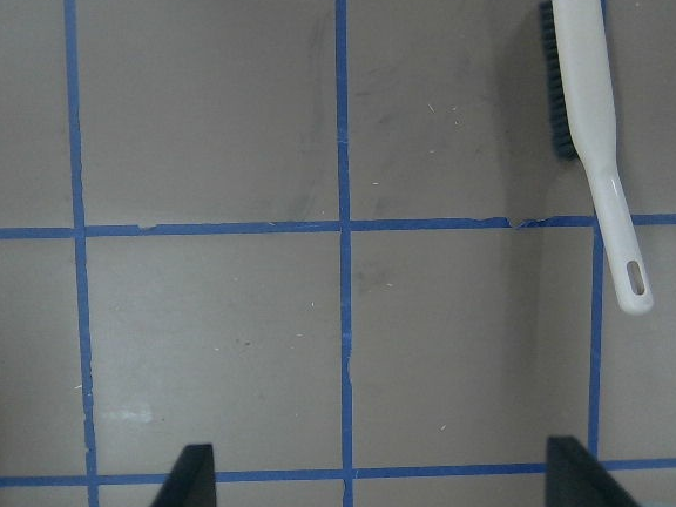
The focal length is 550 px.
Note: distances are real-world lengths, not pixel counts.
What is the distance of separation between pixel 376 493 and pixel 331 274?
0.720 feet

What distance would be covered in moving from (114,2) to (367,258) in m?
0.322

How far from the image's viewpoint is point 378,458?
525 millimetres

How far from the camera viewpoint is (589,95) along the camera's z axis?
0.450m

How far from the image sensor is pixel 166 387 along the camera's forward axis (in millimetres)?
514

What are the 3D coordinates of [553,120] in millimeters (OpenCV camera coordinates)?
(197, -122, 501)

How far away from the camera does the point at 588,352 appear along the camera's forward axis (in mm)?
521

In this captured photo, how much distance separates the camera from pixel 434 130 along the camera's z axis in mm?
499

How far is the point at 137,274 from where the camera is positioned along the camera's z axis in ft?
1.653

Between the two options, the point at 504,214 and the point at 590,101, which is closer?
the point at 590,101

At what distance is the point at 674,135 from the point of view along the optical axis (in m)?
0.505

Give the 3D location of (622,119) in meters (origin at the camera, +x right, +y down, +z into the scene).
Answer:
(0.262, -0.124, 0.502)

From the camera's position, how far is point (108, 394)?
0.513m

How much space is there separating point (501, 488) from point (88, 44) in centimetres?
56.7

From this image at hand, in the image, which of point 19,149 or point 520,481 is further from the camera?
point 520,481

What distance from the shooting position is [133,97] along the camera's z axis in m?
0.490

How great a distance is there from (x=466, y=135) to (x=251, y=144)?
0.196 m

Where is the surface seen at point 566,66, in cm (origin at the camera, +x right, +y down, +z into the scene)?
(18.9, -15.5, 45.2)

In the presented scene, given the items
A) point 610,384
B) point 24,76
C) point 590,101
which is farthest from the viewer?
point 610,384

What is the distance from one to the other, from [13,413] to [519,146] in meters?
0.537

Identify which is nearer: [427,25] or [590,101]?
[590,101]

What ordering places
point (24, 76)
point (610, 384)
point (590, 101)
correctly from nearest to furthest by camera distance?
point (590, 101)
point (24, 76)
point (610, 384)

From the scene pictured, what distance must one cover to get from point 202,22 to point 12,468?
0.456 m
